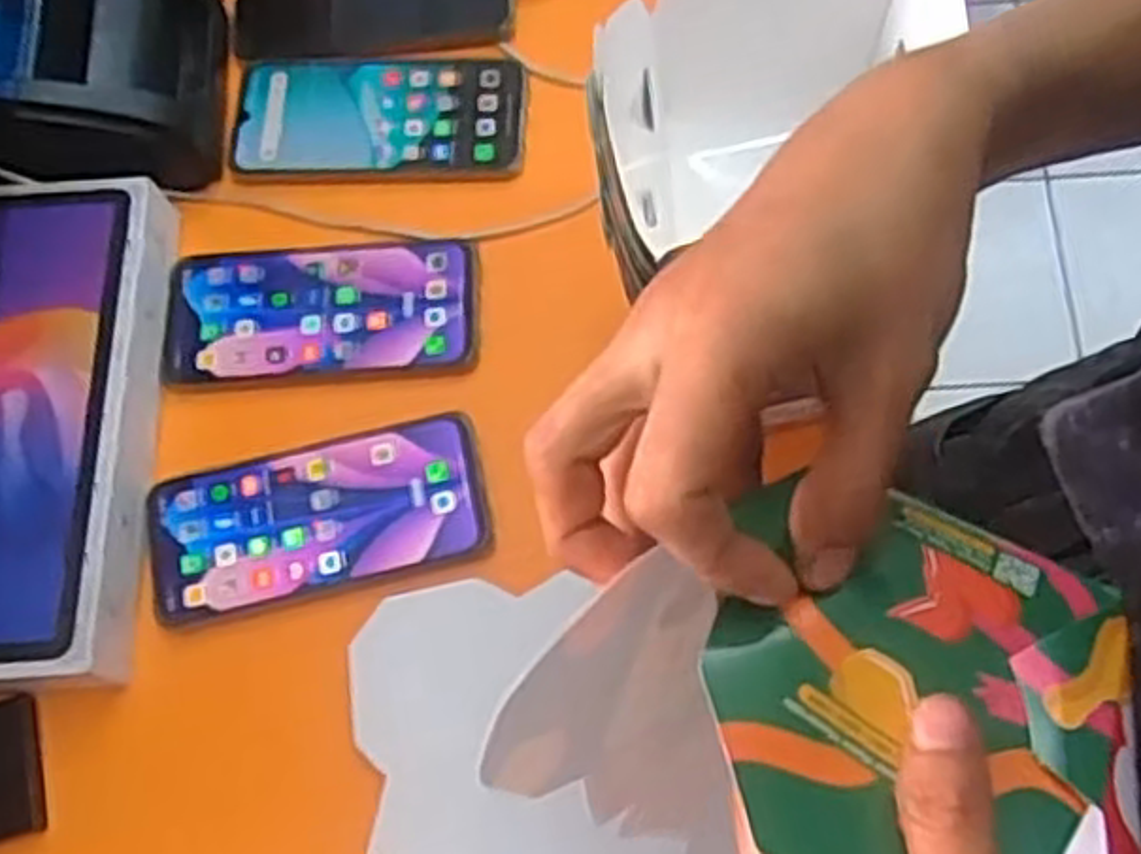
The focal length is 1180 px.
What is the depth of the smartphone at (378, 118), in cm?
69.1
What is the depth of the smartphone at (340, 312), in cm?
64.4
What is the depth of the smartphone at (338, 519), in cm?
60.3
